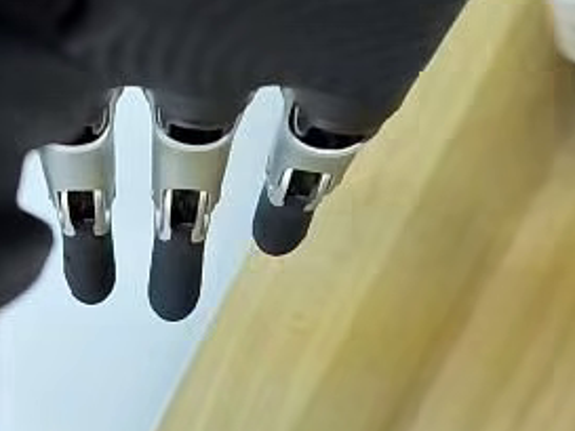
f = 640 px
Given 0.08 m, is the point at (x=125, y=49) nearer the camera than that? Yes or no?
yes
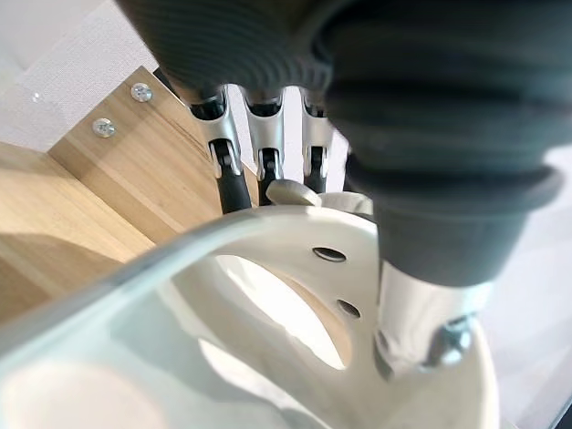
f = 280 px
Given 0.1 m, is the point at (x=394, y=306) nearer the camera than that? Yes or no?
yes
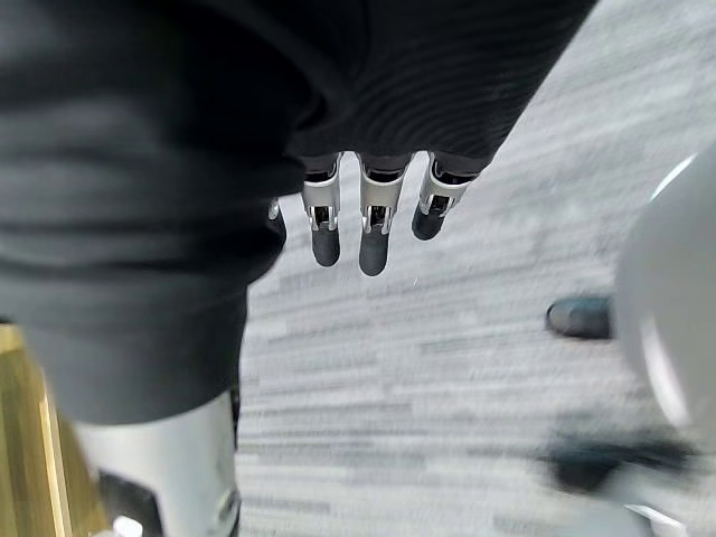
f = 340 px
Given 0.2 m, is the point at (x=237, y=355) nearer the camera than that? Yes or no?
yes
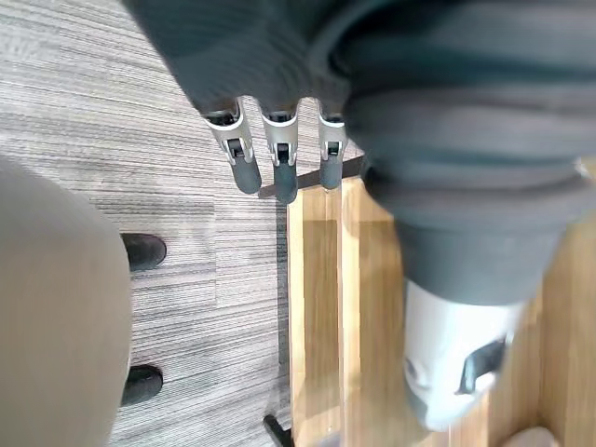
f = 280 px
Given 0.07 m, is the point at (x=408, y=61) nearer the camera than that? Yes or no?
yes
